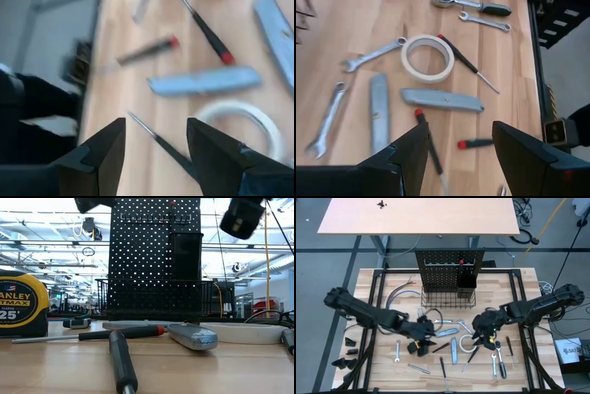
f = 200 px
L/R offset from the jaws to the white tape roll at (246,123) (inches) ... 4.8 to the right
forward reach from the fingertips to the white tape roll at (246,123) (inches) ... 4.7
